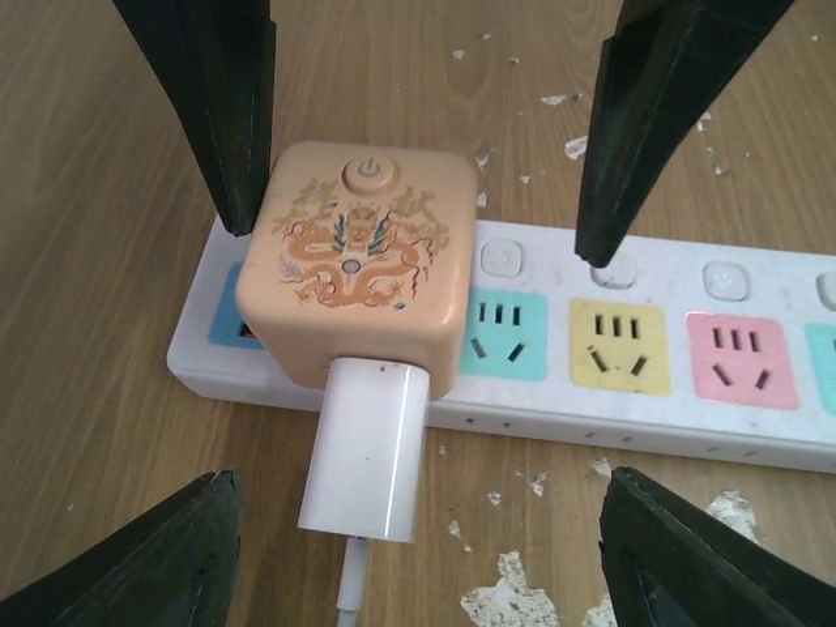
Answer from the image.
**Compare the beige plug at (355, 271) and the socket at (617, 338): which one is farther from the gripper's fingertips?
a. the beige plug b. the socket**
b

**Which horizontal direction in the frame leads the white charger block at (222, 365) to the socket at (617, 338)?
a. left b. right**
b

